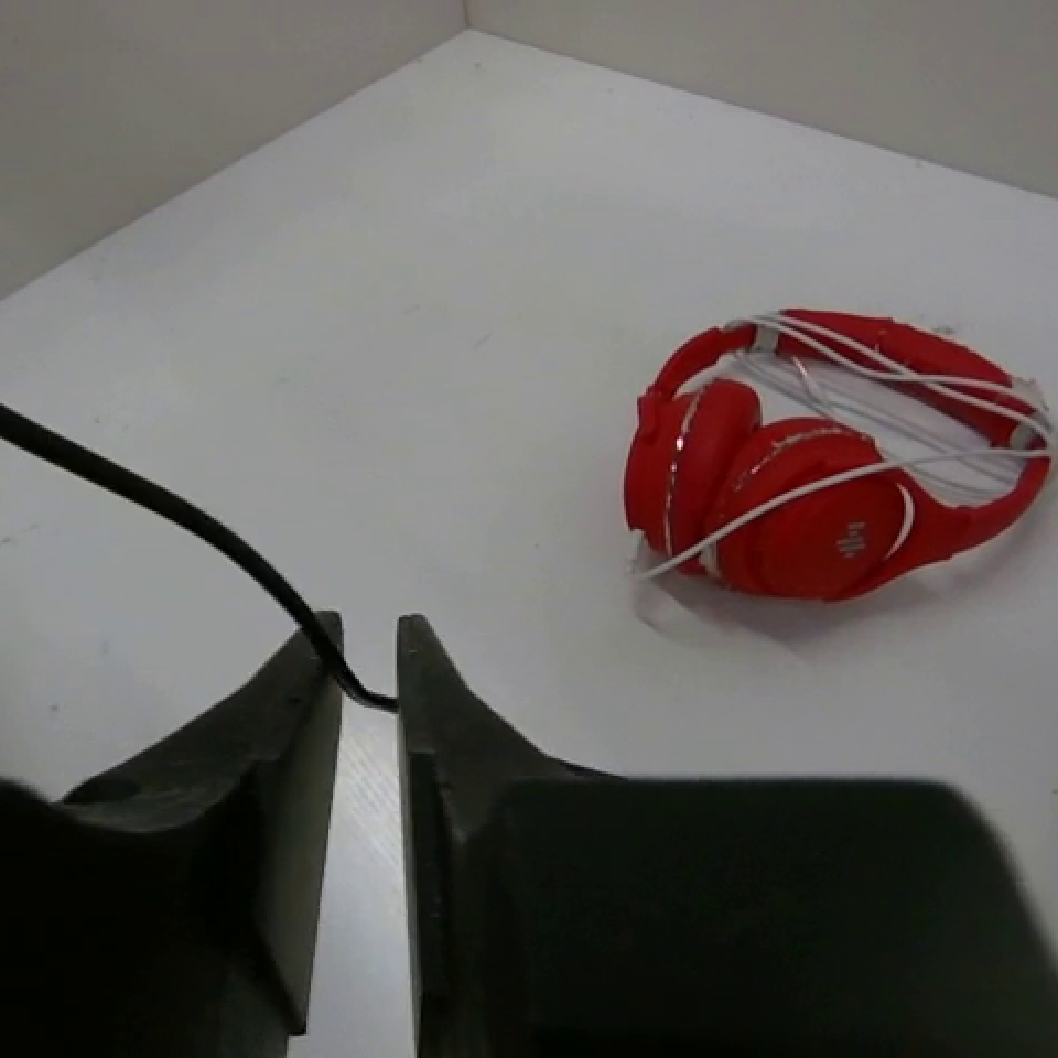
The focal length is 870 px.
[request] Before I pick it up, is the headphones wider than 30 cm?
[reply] No.
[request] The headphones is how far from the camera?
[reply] The headphones sits about 35.1 cm away.
